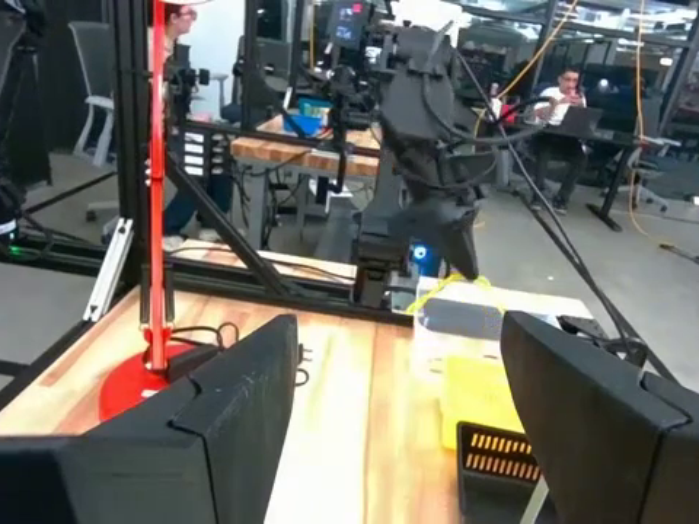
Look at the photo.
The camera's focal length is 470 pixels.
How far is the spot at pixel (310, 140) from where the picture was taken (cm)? 179.7 centimeters.
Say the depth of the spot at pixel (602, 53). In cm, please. 397.1 centimeters.
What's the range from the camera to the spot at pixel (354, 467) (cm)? 48.2 centimeters.
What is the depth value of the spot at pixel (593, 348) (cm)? 8.5 centimeters.
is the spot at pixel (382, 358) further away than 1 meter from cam No.
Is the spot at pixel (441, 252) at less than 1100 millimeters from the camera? Yes.
